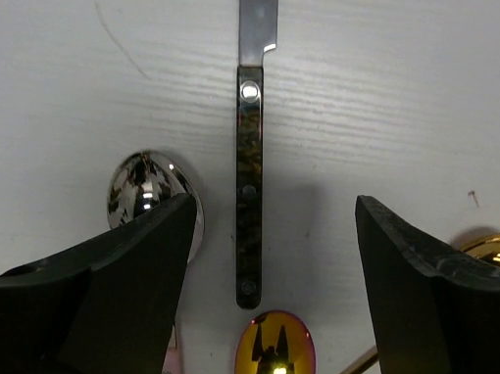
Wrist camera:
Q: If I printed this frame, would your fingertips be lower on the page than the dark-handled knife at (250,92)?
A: Yes.
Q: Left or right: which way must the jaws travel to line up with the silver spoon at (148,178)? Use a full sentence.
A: In the photo, the silver spoon at (148,178) is found to the left of the gripper.
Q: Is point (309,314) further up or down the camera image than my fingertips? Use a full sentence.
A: In the camera image, point (309,314) appears further down.
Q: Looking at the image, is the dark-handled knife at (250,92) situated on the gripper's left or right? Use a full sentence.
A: Relative to my fingers, the dark-handled knife at (250,92) is on my left.
